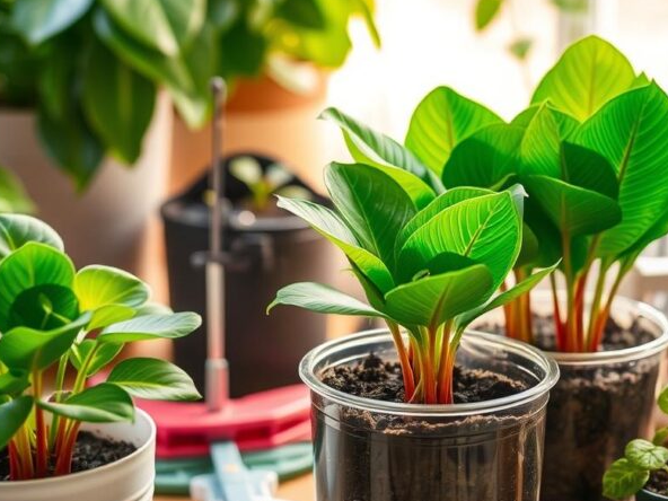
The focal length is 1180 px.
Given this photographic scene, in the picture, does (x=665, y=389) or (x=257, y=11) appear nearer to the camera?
(x=665, y=389)

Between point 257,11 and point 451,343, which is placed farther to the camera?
point 257,11

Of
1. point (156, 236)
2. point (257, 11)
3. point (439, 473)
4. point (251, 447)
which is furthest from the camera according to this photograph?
point (156, 236)

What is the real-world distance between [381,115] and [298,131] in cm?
28

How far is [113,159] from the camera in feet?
4.46

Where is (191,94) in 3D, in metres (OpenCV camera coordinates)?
(-0.15, -0.16, 1.25)

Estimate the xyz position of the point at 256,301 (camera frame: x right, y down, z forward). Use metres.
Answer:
(-0.08, 0.05, 1.20)

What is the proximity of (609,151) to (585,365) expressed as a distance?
0.56 feet

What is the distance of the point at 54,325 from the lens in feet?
2.40

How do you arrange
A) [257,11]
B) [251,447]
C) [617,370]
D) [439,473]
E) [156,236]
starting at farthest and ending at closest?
[156,236] → [257,11] → [251,447] → [617,370] → [439,473]

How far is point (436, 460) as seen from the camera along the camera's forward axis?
28.8 inches

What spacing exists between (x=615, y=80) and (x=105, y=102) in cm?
60

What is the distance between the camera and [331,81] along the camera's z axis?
1811 millimetres

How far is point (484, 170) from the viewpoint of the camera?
82cm

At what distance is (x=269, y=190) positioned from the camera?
4.41ft

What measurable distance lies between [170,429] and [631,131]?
511 millimetres

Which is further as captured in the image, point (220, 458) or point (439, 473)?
point (220, 458)

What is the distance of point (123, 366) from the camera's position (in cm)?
76

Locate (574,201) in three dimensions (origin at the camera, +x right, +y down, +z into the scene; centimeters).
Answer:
(16, -3, 77)

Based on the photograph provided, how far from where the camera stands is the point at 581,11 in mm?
1610

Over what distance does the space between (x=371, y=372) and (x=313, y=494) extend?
0.24 meters

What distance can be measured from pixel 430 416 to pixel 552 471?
20 centimetres

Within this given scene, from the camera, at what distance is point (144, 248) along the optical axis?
4.60 feet
